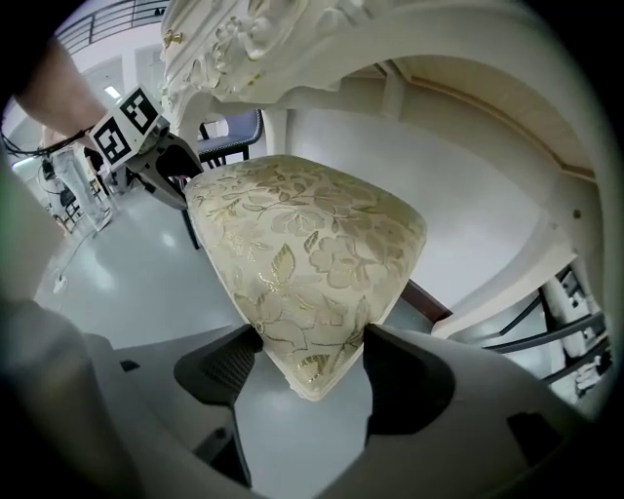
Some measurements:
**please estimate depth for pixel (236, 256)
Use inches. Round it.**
4 in

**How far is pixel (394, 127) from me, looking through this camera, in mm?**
300 mm

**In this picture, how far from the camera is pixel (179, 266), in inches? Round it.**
22 in

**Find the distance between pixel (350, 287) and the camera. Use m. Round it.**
0.09 m

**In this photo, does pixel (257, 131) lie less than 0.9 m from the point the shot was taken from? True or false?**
True

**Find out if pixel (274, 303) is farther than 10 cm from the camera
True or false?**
False

